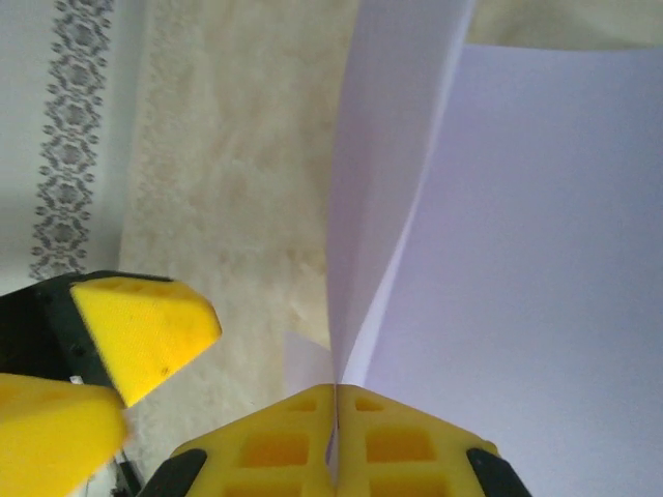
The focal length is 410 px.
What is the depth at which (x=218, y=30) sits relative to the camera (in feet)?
1.181

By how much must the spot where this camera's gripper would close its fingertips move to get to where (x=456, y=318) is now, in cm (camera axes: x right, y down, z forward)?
(4.4, -1.2, 5.2)

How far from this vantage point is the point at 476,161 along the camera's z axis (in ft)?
0.471

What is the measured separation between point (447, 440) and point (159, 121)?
1.709 feet

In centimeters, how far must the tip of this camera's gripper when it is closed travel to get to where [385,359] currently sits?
7.7

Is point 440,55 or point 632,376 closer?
point 632,376

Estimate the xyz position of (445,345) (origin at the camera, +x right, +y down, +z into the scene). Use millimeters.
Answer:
(42, 34, 148)

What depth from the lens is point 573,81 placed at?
12.3cm

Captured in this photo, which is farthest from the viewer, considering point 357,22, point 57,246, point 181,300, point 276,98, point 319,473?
point 57,246

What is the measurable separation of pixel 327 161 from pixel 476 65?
94 millimetres

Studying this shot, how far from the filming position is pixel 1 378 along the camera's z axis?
0.339ft

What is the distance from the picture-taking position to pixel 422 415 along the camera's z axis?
0.246 ft

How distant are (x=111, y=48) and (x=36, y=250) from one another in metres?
0.332

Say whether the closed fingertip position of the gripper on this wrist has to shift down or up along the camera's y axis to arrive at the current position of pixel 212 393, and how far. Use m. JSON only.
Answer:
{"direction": "down", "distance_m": 0.074}

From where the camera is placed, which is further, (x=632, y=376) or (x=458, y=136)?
(x=458, y=136)

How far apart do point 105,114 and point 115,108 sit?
1.9cm

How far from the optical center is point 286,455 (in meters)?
0.072

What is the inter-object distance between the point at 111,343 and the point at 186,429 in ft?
0.708

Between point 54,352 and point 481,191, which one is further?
point 54,352

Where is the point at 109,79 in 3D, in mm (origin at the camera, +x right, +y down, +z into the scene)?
(-350, -274, 635)

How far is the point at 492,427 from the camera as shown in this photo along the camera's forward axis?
136 mm

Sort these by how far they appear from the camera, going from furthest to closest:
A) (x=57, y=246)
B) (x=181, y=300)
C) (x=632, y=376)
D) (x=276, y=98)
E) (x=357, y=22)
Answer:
(x=57, y=246) > (x=276, y=98) > (x=357, y=22) > (x=181, y=300) > (x=632, y=376)

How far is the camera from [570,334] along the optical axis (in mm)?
120

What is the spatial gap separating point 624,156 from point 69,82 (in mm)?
721

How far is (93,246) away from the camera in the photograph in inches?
25.27

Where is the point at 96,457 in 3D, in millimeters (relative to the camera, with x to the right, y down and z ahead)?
(-55, 48, 94)

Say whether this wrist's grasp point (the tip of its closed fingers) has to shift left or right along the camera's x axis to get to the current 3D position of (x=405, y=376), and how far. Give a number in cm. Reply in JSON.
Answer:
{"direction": "right", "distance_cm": 2.8}
